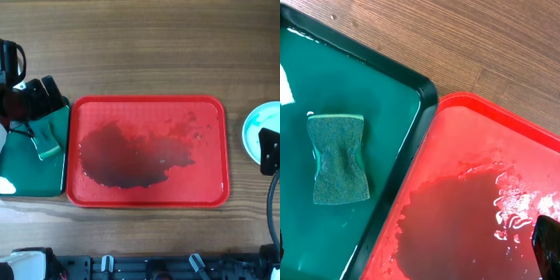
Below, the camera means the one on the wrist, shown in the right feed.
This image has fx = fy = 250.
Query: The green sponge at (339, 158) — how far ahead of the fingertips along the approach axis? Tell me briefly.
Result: 0.145 m along the approach axis.
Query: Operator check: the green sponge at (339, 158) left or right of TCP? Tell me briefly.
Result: Left, that's it.
